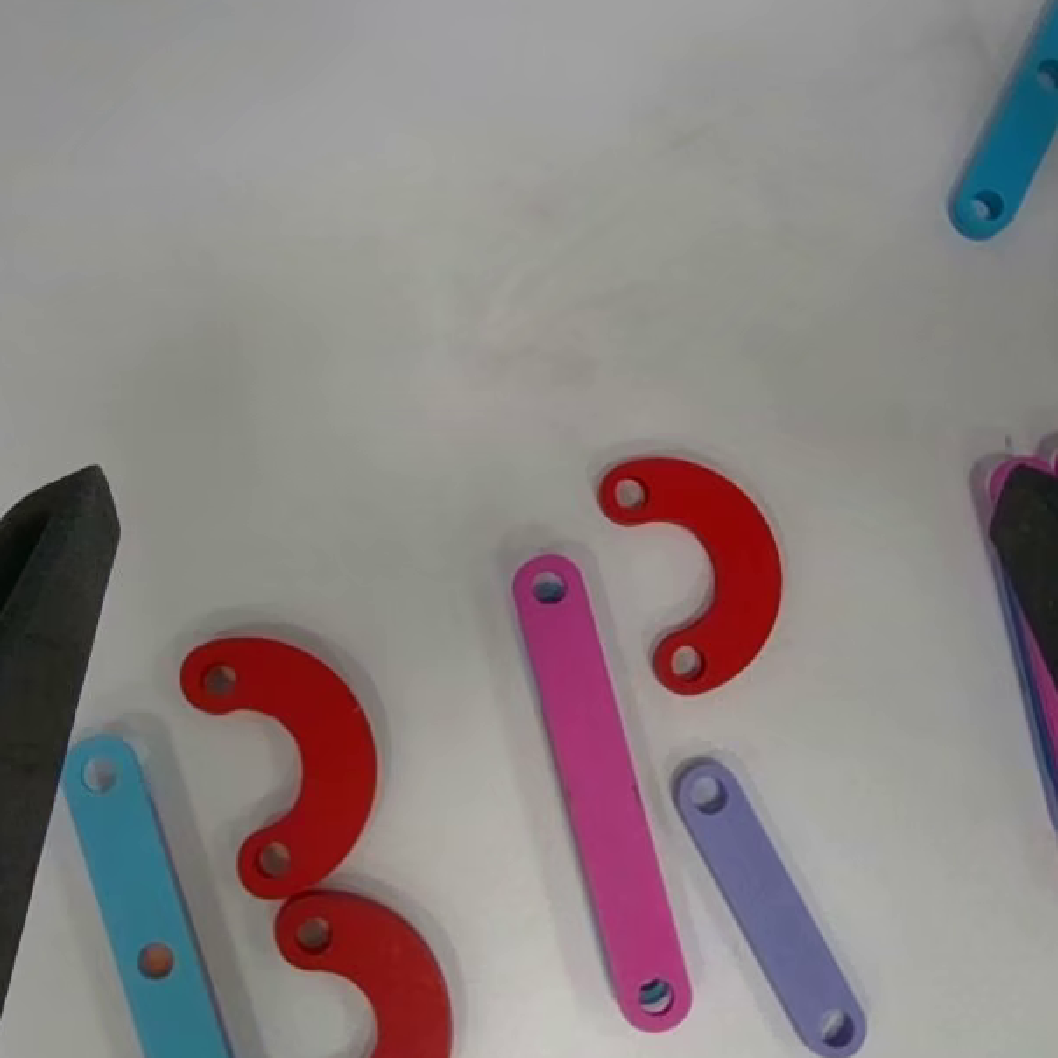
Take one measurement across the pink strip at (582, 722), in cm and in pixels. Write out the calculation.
Real size ≈ 13.2 cm
Endpoints: (539, 556), (662, 1029)
Size in pixels = √((662 − 539)² + (1029 − 556)²) = 489 px
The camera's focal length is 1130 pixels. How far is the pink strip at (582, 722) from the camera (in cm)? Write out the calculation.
Depth = focal length × real size / size in pixels = 1130 × 13.2 / 489 = 30.5 cm
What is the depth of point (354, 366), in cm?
33.0
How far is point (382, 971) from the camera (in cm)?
29.8
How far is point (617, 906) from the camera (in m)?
0.306
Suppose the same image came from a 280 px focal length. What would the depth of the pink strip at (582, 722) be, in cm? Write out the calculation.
Depth = focal length × real size / size in pixels = 280 × 13.2 / 489 = 7.6 cm
